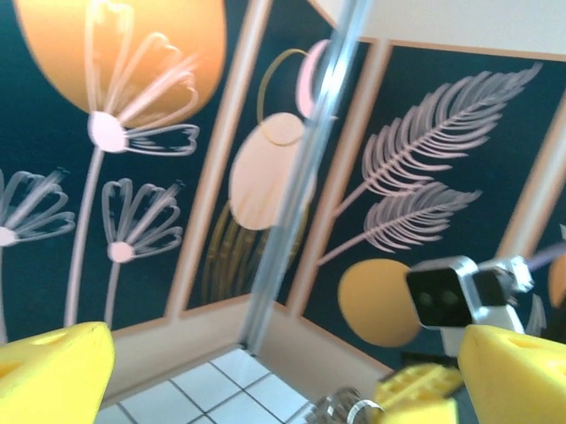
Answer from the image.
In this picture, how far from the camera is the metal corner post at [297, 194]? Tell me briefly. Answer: The metal corner post at [297, 194] sits about 791mm away.
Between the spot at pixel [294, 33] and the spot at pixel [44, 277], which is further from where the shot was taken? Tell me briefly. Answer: Farther: the spot at pixel [294, 33]
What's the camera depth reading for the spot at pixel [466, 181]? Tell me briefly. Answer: It's roughly 623mm from the lens.
